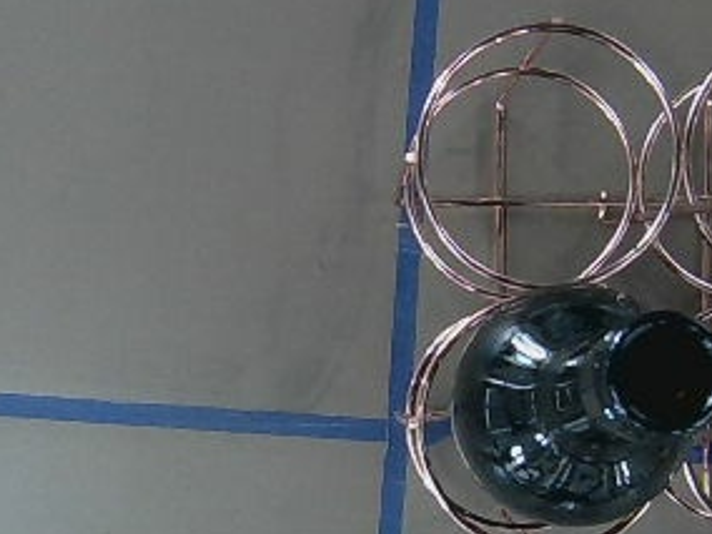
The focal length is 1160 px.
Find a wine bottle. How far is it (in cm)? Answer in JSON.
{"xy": [582, 397], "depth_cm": 27.2}
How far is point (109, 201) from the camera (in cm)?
49.1
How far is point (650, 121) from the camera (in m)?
0.490
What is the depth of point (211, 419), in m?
0.497
